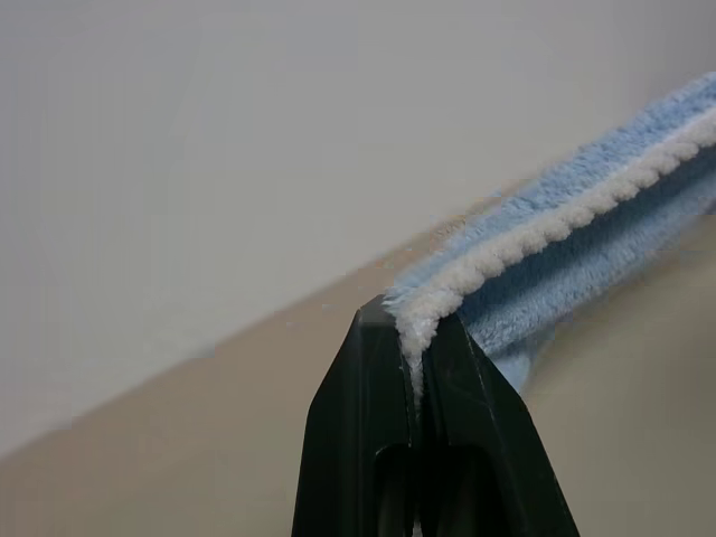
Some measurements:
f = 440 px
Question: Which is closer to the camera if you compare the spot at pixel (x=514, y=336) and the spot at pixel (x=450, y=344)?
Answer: spot at pixel (x=450, y=344)

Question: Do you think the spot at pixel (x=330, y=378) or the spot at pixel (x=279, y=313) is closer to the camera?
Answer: spot at pixel (x=330, y=378)

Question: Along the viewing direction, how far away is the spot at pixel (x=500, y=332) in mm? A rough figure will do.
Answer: 95

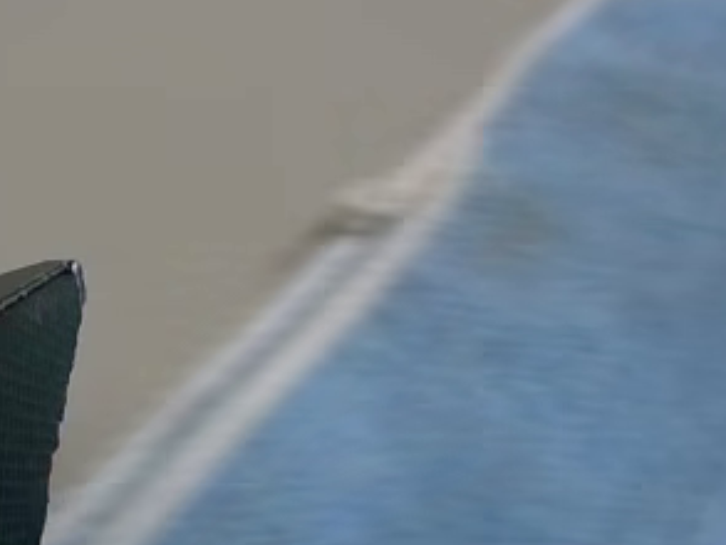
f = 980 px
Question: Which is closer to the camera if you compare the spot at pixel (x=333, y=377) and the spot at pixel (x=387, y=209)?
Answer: spot at pixel (x=333, y=377)

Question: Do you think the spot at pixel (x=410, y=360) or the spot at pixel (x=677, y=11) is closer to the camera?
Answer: spot at pixel (x=410, y=360)

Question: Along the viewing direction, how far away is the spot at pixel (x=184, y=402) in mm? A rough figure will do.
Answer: 177

